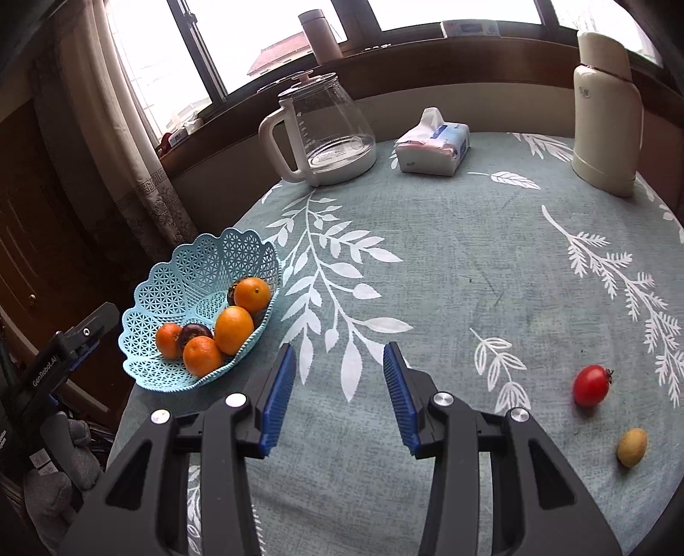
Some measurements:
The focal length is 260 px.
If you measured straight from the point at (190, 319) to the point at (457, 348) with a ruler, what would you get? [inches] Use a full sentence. Between the point at (190, 319) and the point at (457, 348), the distance is 11.7 in.
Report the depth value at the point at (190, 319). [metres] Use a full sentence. The distance between the lens and the point at (190, 319) is 0.290 m.
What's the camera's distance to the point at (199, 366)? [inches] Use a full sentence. In camera coordinates, the point at (199, 366) has a depth of 7.8 in.
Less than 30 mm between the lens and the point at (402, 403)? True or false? False
